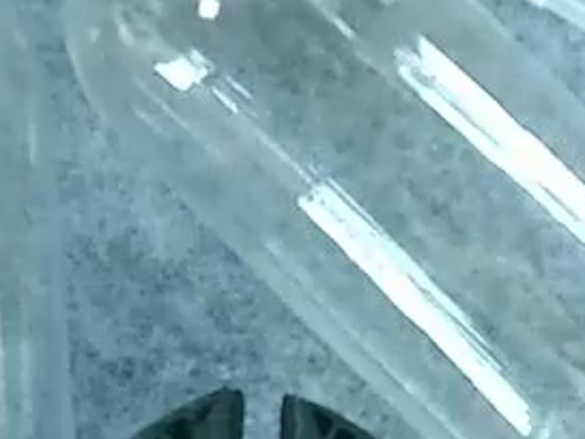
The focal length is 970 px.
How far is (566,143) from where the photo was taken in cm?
14.1

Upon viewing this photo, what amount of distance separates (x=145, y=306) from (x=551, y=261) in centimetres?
5.8

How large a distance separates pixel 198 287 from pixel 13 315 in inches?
0.99

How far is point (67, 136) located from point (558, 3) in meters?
0.074

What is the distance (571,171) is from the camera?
141 millimetres

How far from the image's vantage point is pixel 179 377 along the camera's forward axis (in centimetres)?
13.3

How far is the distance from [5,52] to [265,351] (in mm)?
55

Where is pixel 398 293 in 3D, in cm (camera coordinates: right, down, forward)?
(1.5, 1.1, 13.7)

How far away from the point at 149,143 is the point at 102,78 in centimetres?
1.1

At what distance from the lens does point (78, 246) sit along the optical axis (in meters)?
0.135

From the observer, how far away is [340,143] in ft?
0.455

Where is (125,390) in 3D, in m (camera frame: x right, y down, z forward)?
(-0.023, 0.023, 0.132)

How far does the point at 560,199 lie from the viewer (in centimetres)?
14.0

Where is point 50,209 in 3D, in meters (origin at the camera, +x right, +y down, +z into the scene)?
(-0.033, -0.001, 0.135)

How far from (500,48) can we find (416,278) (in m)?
0.037

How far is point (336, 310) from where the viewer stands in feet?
0.446

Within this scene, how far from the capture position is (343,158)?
138 millimetres

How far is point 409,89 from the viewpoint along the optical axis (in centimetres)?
14.1
